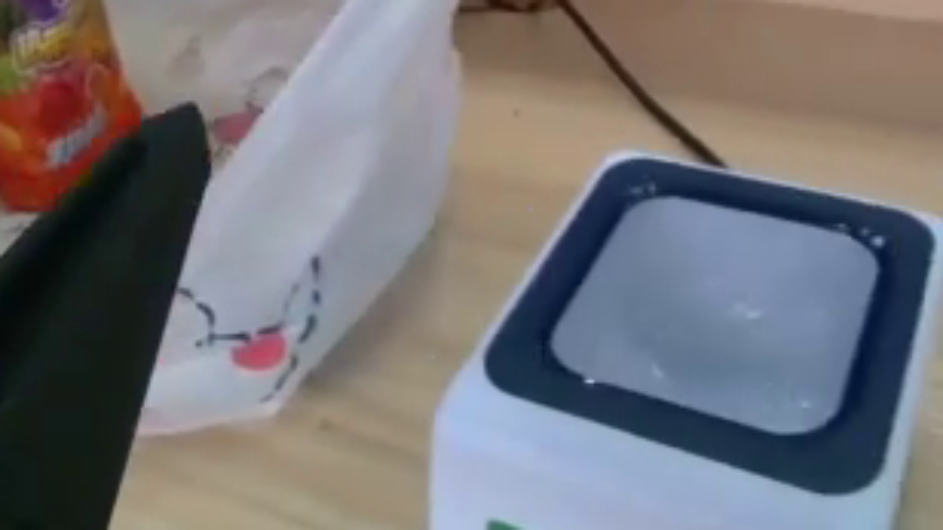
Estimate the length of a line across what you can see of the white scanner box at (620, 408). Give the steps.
Actual size ~ 9.8 cm
Opposite edges: (458, 374), (904, 470)
Size in pixels = sqrt((904 - 458)**2 + (470 - 374)**2) = 456 px
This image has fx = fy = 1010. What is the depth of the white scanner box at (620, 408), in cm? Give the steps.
Distance from the camera = focal length * actual size / size in pixels = 1010 * 9.8 / 456 = 21.7 cm
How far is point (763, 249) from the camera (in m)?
0.261
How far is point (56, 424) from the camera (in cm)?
8.3
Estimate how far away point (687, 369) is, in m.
0.232
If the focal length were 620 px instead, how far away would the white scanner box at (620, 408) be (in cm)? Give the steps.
Distance from the camera = focal length * actual size / size in pixels = 620 * 9.8 / 456 = 13.3 cm
